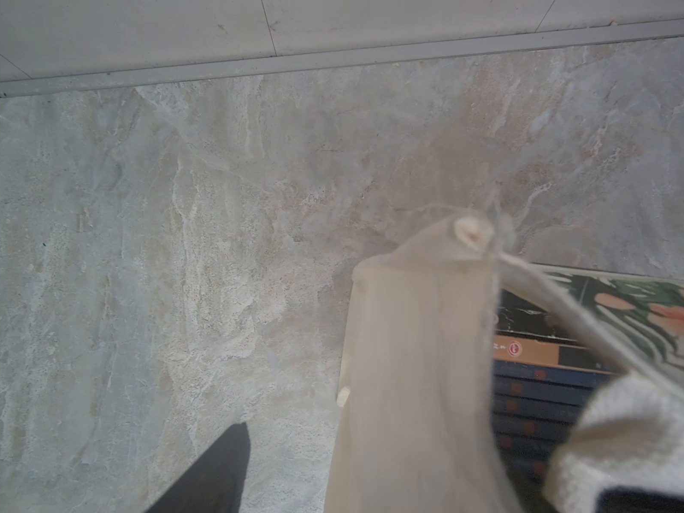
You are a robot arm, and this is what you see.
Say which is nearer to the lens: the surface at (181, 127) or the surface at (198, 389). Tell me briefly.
Looks like the surface at (198, 389).
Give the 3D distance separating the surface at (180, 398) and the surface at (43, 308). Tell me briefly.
They're about 0.172 m apart.
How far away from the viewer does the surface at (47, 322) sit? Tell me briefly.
Maybe 0.307 m.
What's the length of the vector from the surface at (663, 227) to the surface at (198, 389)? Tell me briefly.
Somewhere around 0.519 m.
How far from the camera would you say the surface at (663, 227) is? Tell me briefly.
Roughly 0.296 m from the viewpoint.
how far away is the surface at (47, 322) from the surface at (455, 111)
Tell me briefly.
It's about 0.490 m.
